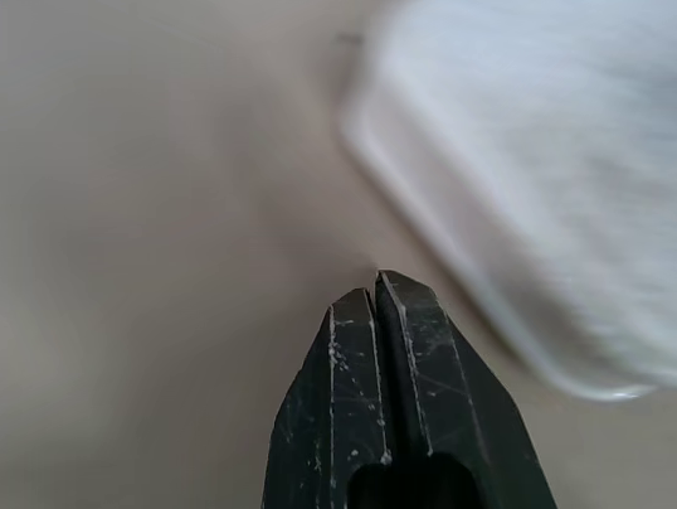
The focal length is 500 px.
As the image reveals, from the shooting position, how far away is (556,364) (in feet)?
0.298

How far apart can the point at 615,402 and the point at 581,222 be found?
0.035m

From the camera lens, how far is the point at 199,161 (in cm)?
10.9

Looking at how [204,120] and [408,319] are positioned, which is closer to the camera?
[408,319]

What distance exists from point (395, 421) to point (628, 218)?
64 mm

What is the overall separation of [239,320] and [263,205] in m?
0.027

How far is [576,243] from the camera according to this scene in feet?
0.296

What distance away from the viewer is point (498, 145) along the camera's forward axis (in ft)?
0.327

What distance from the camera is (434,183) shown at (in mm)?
107

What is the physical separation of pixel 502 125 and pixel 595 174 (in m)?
0.021

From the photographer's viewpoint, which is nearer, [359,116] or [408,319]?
[408,319]

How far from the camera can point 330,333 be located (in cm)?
7.2

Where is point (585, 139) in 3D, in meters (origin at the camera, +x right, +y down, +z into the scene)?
(0.051, -0.024, 0.103)

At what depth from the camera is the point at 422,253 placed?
10.5cm

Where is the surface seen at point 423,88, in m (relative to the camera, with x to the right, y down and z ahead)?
(0.018, -0.036, 0.109)

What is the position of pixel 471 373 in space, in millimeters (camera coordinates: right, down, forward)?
(18, 16, 66)

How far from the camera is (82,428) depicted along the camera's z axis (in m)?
0.078

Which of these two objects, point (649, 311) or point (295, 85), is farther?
point (295, 85)

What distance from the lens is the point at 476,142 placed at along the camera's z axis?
0.100m

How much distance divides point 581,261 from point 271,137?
6.9cm

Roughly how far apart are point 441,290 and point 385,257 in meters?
0.013
